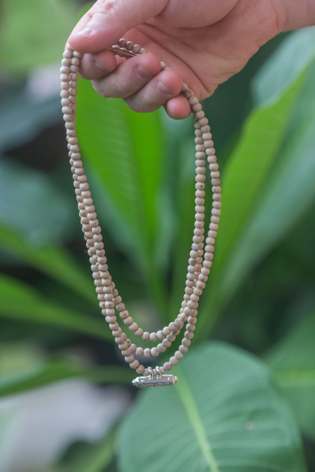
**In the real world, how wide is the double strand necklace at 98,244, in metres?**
About 0.086 metres, judging by the image.

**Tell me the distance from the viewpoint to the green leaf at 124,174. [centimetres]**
65.2 centimetres from the camera.

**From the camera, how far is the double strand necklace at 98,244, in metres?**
Close to 0.420 metres.

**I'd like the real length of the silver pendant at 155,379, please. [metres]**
close to 0.030 metres

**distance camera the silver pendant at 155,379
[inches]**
It's roughly 17.2 inches from the lens.

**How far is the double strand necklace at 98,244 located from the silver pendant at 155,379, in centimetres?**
Close to 10.0 centimetres.

